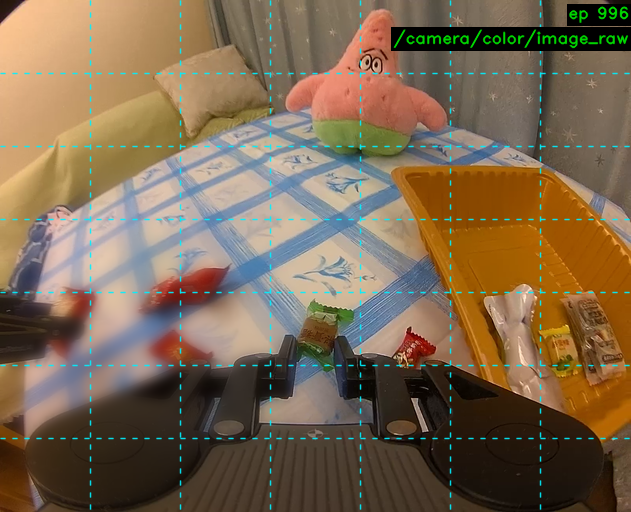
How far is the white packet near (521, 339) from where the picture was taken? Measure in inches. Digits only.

6.4

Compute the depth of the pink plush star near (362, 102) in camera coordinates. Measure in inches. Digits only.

13.9

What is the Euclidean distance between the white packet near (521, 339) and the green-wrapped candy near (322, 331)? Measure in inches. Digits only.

5.5

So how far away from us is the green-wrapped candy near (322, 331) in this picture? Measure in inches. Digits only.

5.8

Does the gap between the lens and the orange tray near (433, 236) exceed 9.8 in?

no

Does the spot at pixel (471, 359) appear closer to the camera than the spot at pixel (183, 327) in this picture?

yes

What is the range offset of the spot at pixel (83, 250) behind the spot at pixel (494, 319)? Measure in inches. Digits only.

6.9

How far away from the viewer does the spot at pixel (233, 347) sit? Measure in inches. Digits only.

8.9

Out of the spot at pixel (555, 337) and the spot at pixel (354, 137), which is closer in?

spot at pixel (555, 337)

